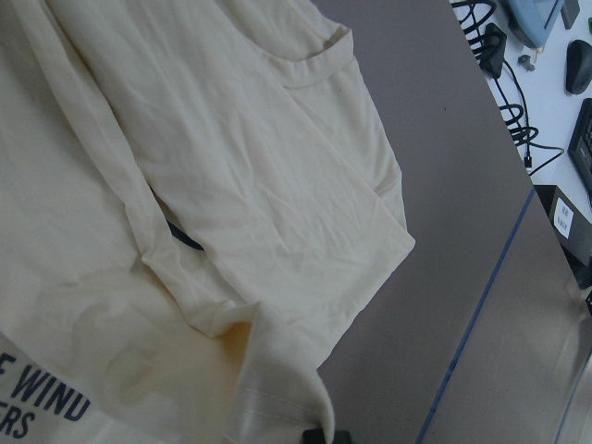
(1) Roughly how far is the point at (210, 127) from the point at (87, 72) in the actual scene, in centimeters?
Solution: 7.4 cm or so.
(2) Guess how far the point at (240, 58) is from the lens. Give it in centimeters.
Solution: The camera is 28.1 cm from the point at (240, 58).
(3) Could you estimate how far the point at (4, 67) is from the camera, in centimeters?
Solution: I'd estimate 20.1 cm.
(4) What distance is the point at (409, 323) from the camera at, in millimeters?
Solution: Approximately 427 mm.
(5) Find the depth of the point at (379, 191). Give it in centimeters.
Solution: Its depth is about 37.3 cm.
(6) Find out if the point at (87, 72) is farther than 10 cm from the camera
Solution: Yep.
